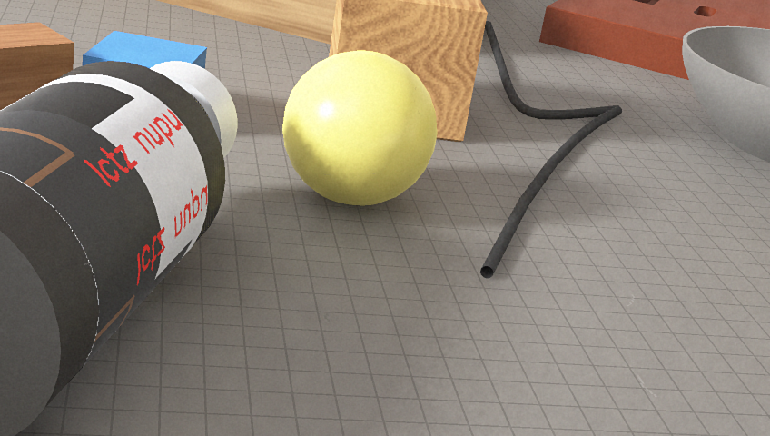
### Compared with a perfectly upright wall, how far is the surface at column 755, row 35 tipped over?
around 12 deg

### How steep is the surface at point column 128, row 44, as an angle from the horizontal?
around 0 deg

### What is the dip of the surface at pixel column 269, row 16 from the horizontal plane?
around 90 deg

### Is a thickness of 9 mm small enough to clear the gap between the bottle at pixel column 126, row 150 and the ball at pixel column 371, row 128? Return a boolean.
true

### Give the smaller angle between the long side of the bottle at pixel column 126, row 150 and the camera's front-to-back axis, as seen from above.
around 8 deg

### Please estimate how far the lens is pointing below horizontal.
around 23 deg

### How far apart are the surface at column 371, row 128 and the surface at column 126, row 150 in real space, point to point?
around 92 mm

